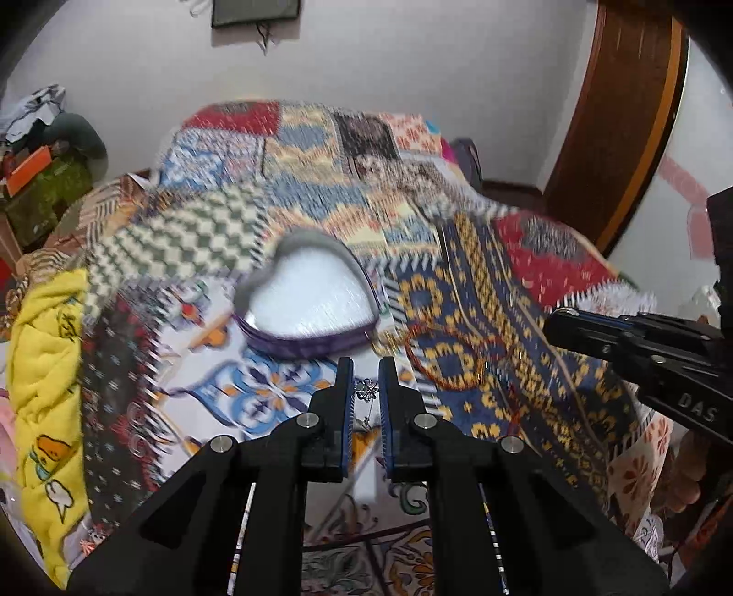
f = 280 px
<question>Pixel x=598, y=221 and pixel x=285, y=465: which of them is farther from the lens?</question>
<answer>pixel x=598, y=221</answer>
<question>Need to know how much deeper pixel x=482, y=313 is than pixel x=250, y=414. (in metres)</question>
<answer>around 0.100 meters</answer>
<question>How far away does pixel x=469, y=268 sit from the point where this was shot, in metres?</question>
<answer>around 0.274 meters</answer>
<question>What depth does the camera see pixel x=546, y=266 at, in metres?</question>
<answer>around 0.273 meters</answer>
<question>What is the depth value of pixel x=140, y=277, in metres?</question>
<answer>around 0.192 meters</answer>
